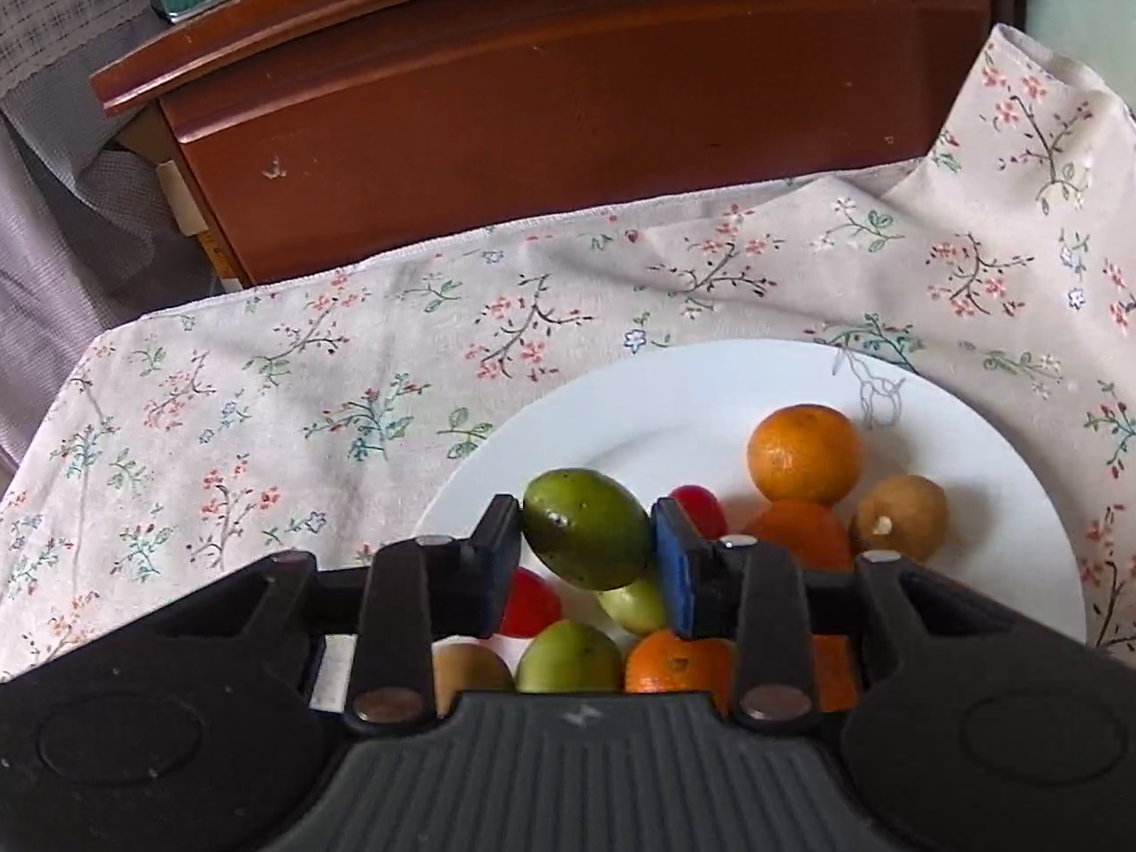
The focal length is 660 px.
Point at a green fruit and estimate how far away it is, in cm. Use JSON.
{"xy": [582, 522], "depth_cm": 13.1}
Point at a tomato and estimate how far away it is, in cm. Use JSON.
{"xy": [533, 606], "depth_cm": 17.3}
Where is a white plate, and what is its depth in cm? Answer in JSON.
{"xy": [666, 418], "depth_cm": 22.5}
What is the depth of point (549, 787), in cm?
4.6
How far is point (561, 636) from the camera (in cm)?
15.7
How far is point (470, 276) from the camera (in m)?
0.309
